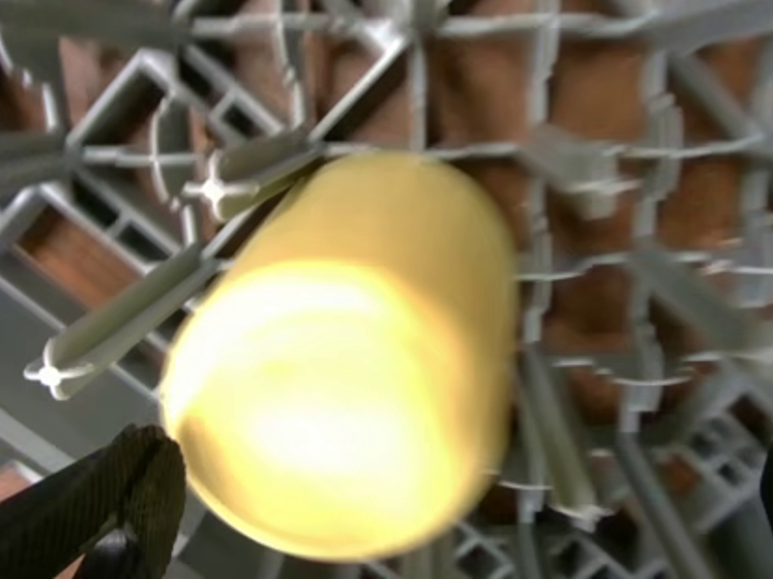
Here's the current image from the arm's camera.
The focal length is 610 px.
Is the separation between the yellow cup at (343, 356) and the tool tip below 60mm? Yes.
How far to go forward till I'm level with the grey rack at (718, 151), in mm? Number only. 122
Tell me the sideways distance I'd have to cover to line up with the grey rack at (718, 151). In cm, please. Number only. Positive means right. 8.1
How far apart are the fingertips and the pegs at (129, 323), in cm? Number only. 9.5
